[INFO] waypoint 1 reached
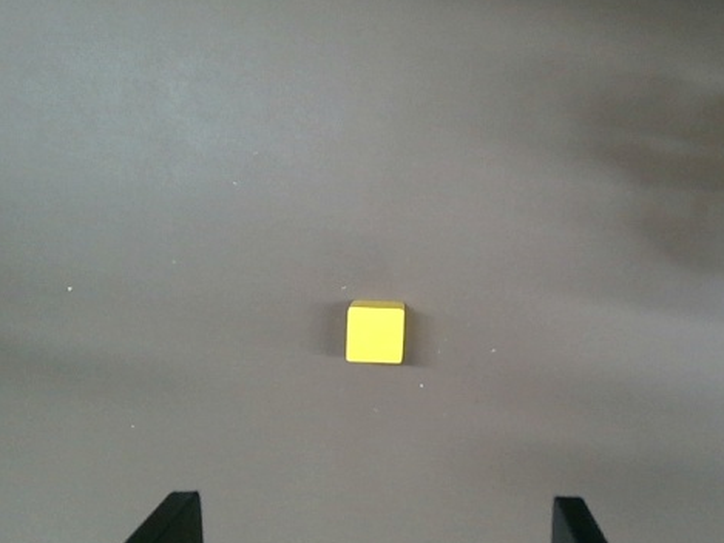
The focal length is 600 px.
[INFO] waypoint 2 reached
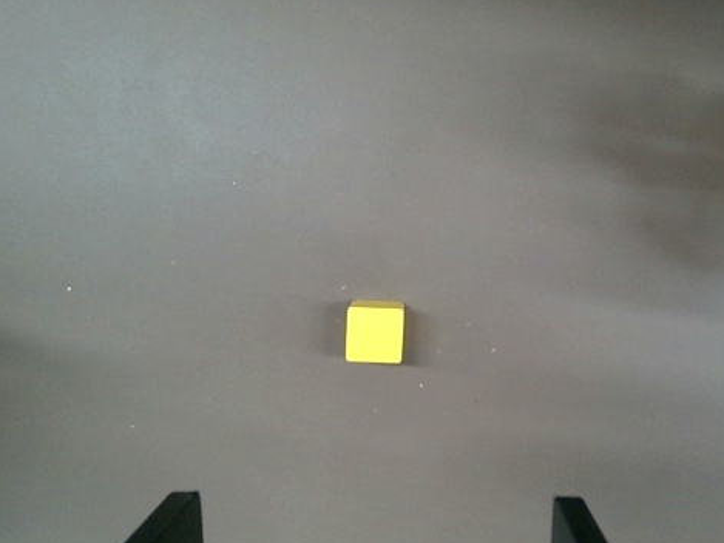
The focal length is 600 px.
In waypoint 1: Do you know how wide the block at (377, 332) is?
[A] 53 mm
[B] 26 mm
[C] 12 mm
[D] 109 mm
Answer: A
